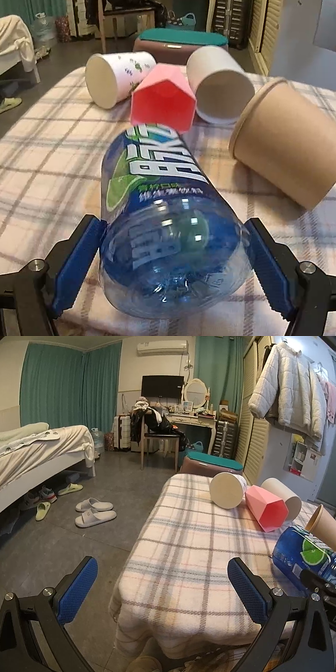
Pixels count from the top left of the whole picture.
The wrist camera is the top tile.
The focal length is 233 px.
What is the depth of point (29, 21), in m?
2.59
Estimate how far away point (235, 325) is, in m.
0.11
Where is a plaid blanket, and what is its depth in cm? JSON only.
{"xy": [22, 168], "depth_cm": 21.0}
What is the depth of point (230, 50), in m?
2.04
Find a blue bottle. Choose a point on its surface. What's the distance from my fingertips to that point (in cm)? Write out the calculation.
Where the fingertips would meet: pixel (174, 221), depth: about 12.9 cm
Blue bottle: pixel (169, 217), depth: about 9.0 cm
Ahead = object depth - fingertip depth = 9.0 - 12.9 = -3.9 cm
Right of the fingertips: about -0.2 cm
Down from the fingertips: about -1.3 cm
Straight-line distance = sqrt(ahead^2 + right^2 + down^2) = sqrt((-3.9)^2 + (-0.2)^2 + (-1.3)^2) = 4.1 cm
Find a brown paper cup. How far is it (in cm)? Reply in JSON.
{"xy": [289, 145], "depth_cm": 15.2}
